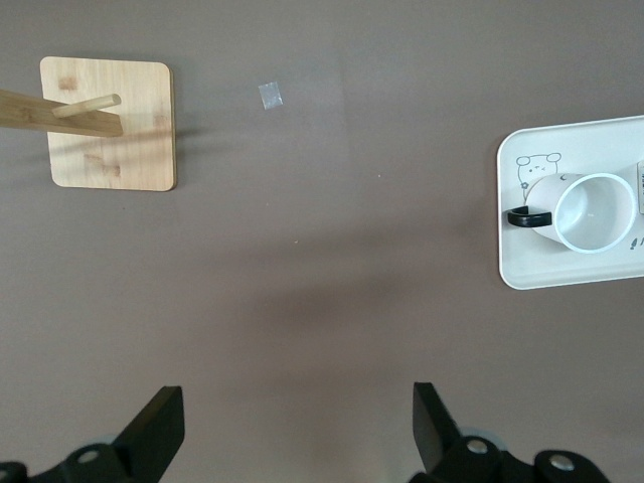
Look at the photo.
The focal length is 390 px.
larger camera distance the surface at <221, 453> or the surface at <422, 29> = The surface at <221, 453>
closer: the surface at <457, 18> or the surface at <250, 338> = The surface at <457, 18>
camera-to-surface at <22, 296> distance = 21.8 inches
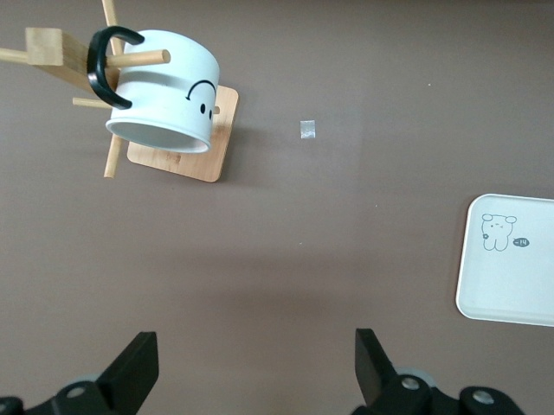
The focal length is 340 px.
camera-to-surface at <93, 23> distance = 21.9 inches
